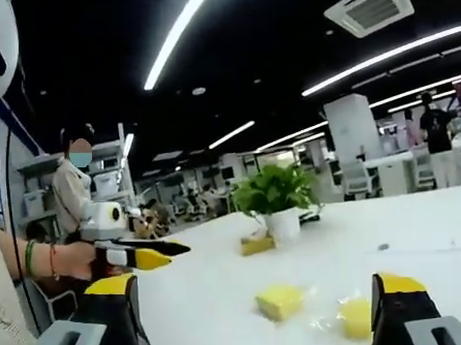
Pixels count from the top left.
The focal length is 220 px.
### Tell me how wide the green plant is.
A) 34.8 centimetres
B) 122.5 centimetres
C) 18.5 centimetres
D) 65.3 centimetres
C

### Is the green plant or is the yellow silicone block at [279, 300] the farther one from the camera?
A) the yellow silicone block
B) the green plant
B

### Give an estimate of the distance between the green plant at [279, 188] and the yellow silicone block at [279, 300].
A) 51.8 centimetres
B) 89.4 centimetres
A

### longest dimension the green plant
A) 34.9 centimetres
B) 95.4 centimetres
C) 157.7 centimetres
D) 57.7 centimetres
A

